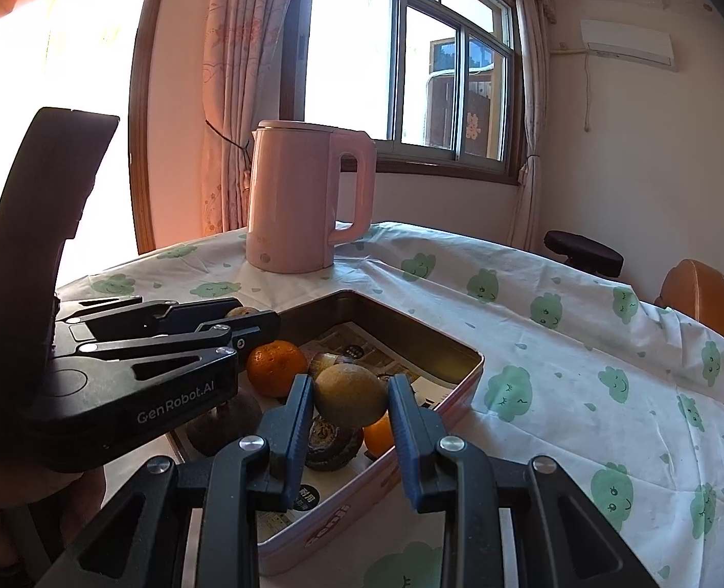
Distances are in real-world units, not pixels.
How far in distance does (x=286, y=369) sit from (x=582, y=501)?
0.191 m

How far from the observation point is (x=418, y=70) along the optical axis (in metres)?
1.358

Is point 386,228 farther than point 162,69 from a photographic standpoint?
No

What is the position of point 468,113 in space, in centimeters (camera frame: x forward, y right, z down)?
(165.9, 67.6, -113.1)

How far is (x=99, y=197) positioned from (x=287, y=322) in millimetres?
1011

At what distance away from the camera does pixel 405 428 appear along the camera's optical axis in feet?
0.278

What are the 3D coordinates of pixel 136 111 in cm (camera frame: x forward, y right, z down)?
(68.7, -71.5, -60.1)

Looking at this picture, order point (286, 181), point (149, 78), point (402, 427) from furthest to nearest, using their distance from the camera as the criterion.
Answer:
point (149, 78), point (286, 181), point (402, 427)

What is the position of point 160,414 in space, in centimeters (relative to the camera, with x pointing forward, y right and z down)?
(7.3, -5.9, 3.5)

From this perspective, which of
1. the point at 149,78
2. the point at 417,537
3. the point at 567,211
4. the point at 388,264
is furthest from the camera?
the point at 567,211

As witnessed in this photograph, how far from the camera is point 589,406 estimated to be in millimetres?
217

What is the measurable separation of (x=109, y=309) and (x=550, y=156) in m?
2.667

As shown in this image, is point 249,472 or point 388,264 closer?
point 249,472

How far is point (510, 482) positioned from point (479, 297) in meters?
0.344

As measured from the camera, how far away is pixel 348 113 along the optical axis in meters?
1.248

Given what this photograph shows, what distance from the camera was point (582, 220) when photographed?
1.919 metres

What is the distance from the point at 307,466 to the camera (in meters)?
0.162

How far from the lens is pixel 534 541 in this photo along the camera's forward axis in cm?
4.4

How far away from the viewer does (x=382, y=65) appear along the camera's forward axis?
4.024 feet

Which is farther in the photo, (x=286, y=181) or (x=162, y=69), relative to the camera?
(x=162, y=69)

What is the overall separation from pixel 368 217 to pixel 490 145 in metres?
2.017

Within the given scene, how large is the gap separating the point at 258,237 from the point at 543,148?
7.987 ft

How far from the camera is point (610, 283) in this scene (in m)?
0.340
